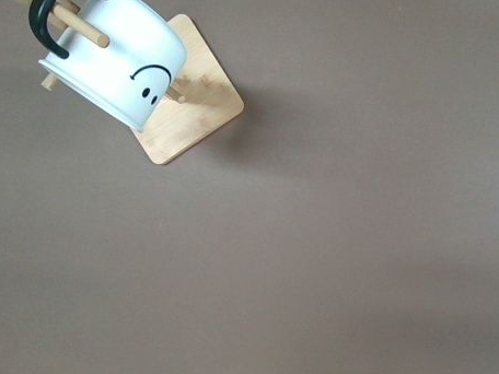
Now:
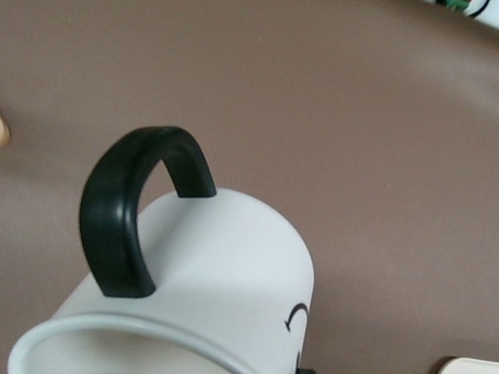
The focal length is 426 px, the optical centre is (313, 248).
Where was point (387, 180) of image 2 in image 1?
out of view
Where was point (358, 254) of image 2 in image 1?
[479, 170]
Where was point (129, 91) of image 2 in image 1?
[310, 67]
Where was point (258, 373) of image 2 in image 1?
moved
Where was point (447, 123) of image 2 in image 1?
out of view
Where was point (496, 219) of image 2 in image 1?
out of view
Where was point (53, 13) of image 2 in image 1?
[260, 22]
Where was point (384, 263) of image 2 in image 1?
out of view
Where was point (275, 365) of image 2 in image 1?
moved
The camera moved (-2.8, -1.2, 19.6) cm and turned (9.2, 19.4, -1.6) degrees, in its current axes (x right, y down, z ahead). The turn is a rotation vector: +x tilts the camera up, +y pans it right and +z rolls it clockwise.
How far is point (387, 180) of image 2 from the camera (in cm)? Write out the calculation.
Same point in image 1: out of view, so can't triangulate
Depth ≈ 49.0 cm
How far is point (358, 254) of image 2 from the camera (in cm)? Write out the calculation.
Same point in image 1: (479, 170)
Lens distortion: small
Corrected for the turn = (479, 170) rotated by (-9.2, -19.4, 1.6) degrees = (327, 245)
Shift in x = 327 − 358 = -31 px
Pixels from centre = 327 − 313 = 14 px
Depth = (focal length × move right − pixels from centre × move ahead) ÷ shift = (426 × (-2.8) − 14 × 19.6) ÷ (-31) = (-1192.8 − 274.4) ÷ (-31) = -1467.2 ÷ (-31) = 47.3 cm
